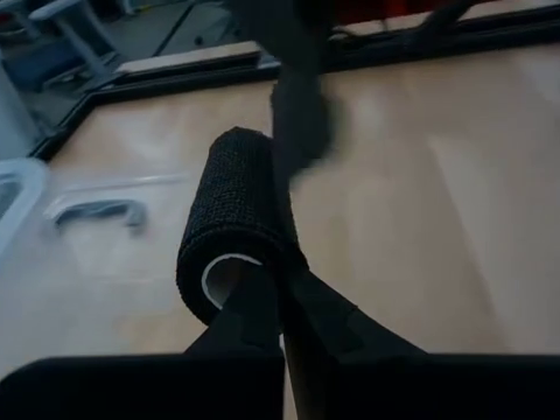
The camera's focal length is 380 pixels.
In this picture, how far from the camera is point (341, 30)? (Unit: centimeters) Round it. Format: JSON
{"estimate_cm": 58}
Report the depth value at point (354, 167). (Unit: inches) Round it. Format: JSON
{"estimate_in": 15}
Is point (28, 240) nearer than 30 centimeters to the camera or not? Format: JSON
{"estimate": false}
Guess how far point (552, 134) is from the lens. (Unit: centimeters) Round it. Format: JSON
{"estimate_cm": 38}
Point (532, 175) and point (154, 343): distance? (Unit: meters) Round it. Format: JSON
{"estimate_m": 0.34}
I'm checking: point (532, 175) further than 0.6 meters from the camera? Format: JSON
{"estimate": false}
